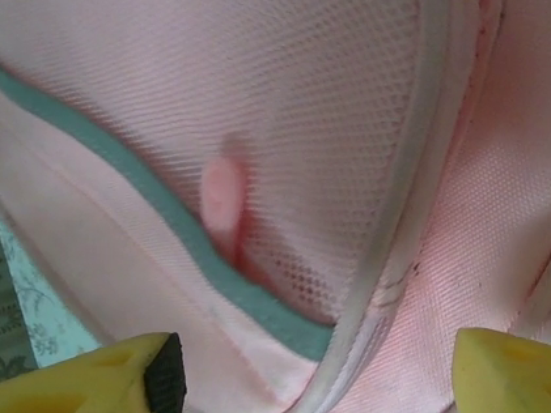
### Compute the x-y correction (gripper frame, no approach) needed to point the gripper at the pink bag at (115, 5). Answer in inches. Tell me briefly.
It's 2.1 in to the left and 2.0 in up.

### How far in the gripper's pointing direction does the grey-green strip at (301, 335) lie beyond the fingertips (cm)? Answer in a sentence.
The fingertips would come level with the grey-green strip at (301, 335) after a forward move of 1.4 cm.

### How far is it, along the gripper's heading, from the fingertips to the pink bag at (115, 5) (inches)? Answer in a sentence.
To be level with the pink bag at (115, 5), the gripper must still advance 3.0 in.

